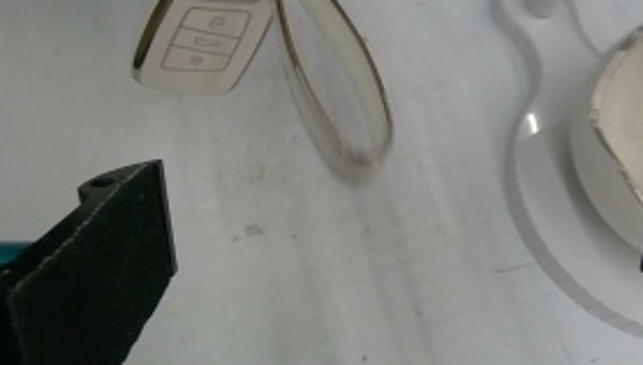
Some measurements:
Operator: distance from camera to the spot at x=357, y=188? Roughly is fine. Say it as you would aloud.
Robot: Twenty-eight centimetres.
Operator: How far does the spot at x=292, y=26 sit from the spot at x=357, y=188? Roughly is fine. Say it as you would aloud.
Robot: Twelve centimetres.
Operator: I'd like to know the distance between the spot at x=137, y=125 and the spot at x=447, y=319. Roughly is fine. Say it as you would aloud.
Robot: Nineteen centimetres.
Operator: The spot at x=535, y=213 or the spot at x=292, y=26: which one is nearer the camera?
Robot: The spot at x=535, y=213.
